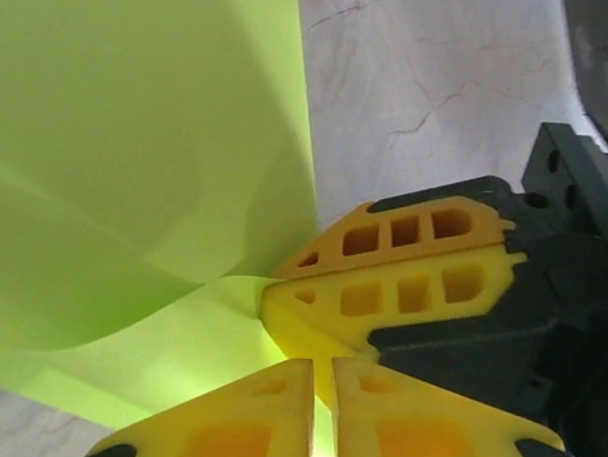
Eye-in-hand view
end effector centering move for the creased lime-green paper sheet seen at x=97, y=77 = 46 mm to the left, 44 mm up
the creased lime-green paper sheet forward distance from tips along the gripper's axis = 41 mm
